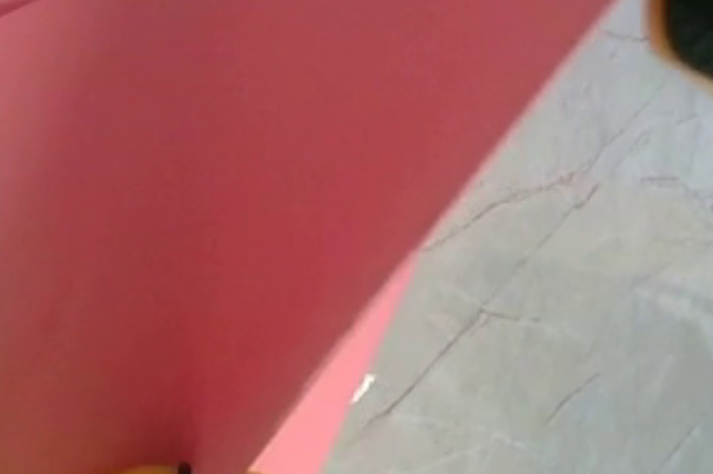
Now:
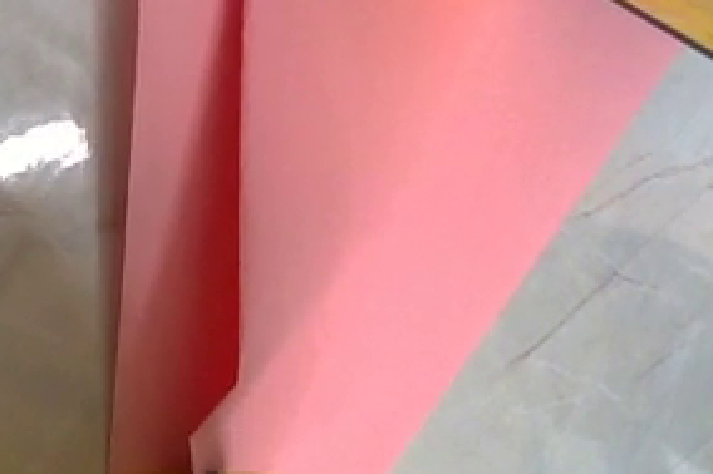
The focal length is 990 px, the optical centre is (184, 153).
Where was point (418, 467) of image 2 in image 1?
out of view
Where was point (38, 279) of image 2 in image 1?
out of view
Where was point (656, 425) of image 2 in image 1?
[581, 468]
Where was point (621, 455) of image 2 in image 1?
out of view
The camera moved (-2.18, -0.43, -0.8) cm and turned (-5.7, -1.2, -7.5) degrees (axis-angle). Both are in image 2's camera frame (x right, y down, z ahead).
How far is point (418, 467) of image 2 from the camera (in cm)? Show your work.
Match in image 1: out of view, so can't triangulate
Depth ≈ 12.3 cm
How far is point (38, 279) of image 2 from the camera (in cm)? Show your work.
Match in image 1: out of view, so can't triangulate
Depth ≈ 7.2 cm
